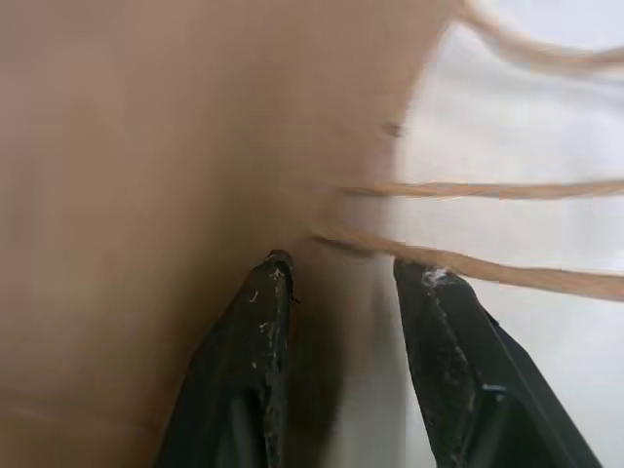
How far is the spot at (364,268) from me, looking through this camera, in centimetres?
10.2 centimetres.

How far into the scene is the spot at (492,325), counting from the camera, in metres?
0.067 metres.

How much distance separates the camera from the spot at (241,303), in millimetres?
75 millimetres.

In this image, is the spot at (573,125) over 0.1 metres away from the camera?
Yes.

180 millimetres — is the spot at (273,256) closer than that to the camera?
Yes.

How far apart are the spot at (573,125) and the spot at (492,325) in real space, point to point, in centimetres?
9.7 centimetres.

